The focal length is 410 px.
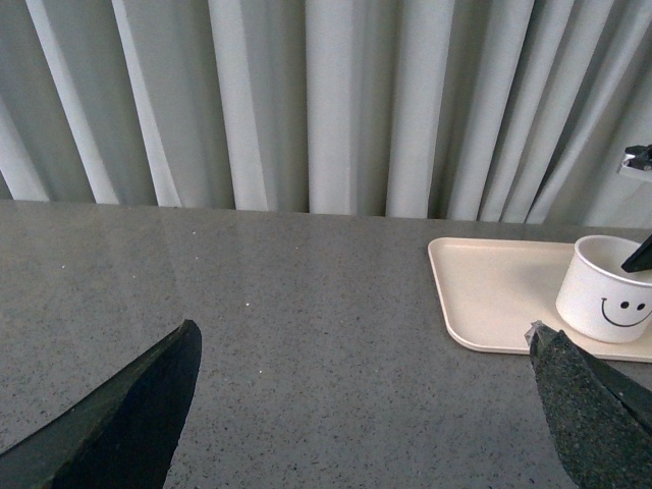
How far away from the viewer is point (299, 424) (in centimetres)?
34.7

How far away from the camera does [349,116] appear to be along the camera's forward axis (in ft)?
1.978

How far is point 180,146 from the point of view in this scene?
26.23 inches

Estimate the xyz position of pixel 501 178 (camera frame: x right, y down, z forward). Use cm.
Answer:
(27.5, -11.2, 63.3)

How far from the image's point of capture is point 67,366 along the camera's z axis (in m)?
0.401

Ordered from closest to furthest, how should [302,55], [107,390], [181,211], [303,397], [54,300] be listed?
[107,390], [303,397], [54,300], [302,55], [181,211]

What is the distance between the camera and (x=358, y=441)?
0.333 m

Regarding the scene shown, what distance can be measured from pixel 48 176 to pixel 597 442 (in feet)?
2.879

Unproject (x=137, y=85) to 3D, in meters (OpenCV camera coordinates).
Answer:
(-0.274, -0.240, 0.586)

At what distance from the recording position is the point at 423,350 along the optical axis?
16.71 inches

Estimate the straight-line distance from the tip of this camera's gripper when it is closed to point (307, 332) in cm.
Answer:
35.4

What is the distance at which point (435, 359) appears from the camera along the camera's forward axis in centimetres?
41.5

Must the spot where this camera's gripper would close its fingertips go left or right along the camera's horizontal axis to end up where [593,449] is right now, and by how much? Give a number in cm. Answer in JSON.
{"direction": "right", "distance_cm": 4.3}

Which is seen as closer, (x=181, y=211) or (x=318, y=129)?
(x=318, y=129)

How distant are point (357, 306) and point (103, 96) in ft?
1.711

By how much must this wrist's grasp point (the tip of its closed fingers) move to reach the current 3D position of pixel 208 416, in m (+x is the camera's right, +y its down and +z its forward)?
(-0.111, 0.123, 0.251)

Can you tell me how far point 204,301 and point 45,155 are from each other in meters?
0.473

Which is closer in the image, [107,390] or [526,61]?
[107,390]

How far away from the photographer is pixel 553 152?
2.007 feet

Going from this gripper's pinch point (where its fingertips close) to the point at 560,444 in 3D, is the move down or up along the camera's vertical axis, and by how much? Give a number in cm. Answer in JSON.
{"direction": "down", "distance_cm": 2.1}

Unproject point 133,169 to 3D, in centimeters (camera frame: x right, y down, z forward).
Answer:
(-33.9, -14.3, 71.6)

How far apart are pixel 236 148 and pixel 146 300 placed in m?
0.285

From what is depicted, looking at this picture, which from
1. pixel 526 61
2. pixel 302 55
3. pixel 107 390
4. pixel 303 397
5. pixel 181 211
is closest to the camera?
pixel 107 390

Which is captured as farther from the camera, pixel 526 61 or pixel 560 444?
pixel 526 61

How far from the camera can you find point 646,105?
562 mm

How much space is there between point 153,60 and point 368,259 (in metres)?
0.417

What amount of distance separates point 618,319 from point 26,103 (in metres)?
0.882
